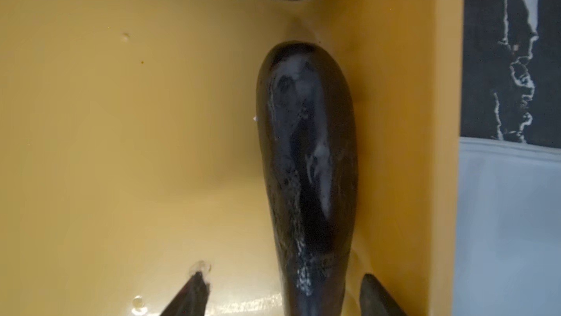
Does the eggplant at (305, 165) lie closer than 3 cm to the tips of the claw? No
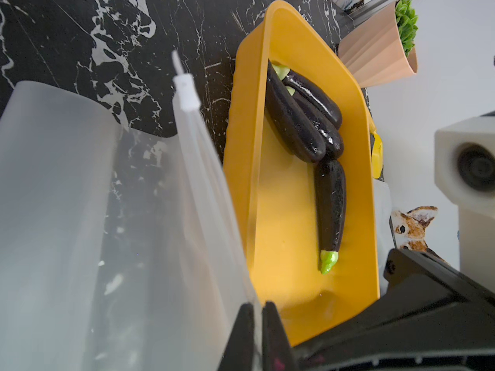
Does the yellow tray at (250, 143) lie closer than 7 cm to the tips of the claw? No
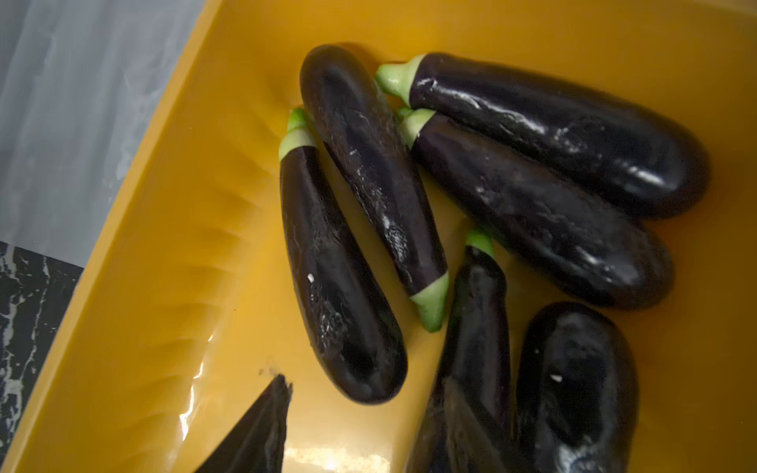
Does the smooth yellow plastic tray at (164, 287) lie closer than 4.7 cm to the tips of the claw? No
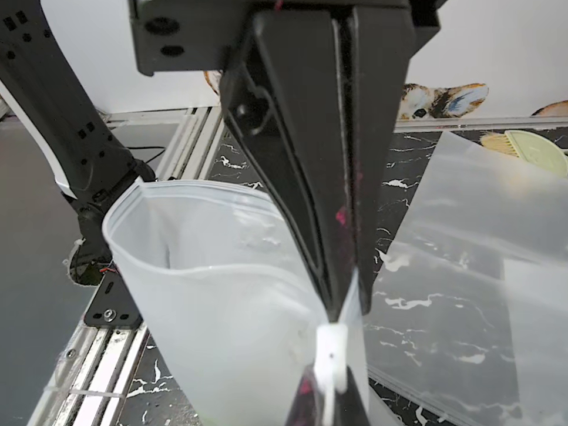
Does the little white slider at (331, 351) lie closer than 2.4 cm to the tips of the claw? Yes
